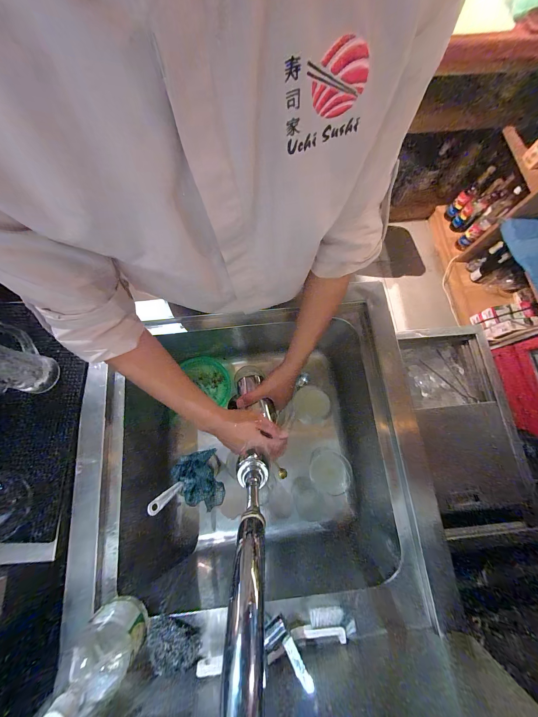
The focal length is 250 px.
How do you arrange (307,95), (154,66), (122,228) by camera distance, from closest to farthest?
1. (154,66)
2. (307,95)
3. (122,228)

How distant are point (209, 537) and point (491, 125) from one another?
1991mm

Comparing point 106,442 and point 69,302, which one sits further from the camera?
point 106,442

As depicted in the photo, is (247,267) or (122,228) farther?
(247,267)

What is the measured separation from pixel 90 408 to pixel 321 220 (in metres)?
0.515

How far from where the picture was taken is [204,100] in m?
0.156

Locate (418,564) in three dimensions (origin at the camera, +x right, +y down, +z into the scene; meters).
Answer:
(0.259, 0.358, 0.428)

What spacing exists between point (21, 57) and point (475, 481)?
3.394 feet

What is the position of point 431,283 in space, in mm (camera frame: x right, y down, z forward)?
(985, -455, 1495)

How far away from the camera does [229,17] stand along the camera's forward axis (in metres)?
0.132

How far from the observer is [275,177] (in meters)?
0.216

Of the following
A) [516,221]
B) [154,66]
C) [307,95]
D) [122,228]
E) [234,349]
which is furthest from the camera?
[516,221]

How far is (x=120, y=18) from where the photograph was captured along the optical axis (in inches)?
4.72

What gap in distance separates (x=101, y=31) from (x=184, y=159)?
6.2 cm

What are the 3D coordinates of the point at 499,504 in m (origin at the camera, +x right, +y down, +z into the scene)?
(0.610, 0.386, 0.650)

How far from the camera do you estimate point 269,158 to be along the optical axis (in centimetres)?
20.1

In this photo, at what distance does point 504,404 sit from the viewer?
708 millimetres

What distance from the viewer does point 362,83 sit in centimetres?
17.1

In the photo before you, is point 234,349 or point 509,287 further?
point 509,287

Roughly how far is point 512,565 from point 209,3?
3.276ft

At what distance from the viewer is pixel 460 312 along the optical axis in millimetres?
1346

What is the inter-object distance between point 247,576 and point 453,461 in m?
0.829

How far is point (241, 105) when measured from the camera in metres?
0.167
